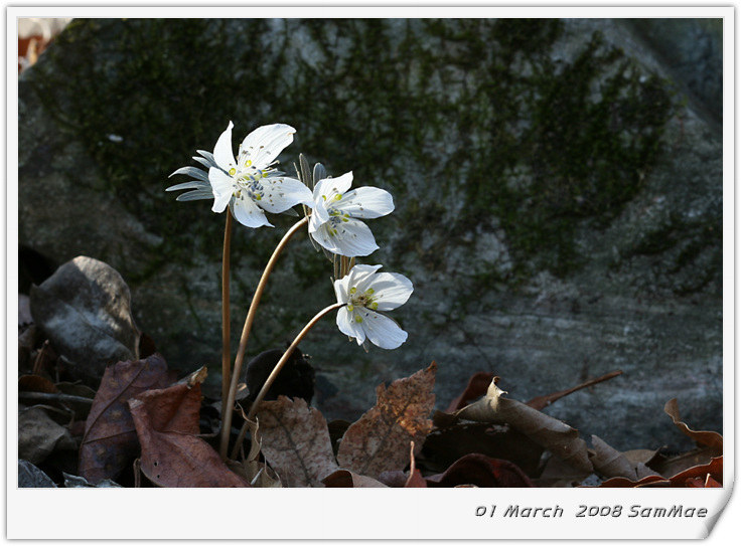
**What's the straight distance from the spot at pixel (28, 193) over to the flower cluster at (325, 220)?**
14.8 centimetres

**What distance separates the large gray rock at (467, 175) from the white flower at (247, 176)?**
11.4 centimetres

**I need to know: is the flower cluster at (325, 220) nearer the camera than the large gray rock at (467, 175) is? Return a boolean.**
true

